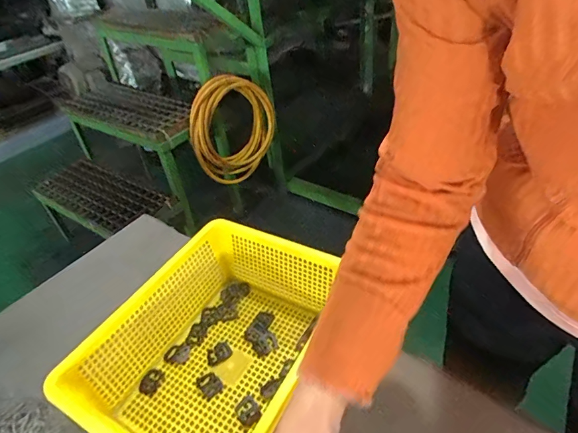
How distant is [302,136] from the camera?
2141 millimetres

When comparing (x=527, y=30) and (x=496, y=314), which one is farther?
(x=496, y=314)

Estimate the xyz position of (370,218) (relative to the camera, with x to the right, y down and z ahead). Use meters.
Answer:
(0.069, 0.001, 0.335)

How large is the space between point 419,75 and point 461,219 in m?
0.14

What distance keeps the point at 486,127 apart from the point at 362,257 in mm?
134

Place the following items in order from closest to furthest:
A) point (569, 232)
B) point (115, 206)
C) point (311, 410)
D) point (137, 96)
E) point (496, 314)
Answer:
point (311, 410) < point (569, 232) < point (496, 314) < point (115, 206) < point (137, 96)

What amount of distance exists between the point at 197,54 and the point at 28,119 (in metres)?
1.41

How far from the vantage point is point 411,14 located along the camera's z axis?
23.3 centimetres

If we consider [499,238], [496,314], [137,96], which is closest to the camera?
[499,238]

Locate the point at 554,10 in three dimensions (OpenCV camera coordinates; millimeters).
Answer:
(113, -88, 169)

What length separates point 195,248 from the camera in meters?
0.57

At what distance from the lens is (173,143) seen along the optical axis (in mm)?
1402

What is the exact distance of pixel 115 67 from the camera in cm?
206.0

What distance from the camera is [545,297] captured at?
0.38m

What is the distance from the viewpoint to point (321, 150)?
2.25m

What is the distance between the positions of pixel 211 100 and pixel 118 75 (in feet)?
3.31

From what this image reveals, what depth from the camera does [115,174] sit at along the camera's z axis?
67.00 inches

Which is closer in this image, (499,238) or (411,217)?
(411,217)

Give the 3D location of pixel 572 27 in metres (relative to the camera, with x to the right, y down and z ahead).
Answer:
(0.122, -0.082, 0.170)

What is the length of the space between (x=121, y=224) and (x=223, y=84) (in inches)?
24.27

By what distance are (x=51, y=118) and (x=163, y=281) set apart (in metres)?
2.36

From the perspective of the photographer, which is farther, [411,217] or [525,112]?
[411,217]

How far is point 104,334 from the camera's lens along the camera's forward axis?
0.46m
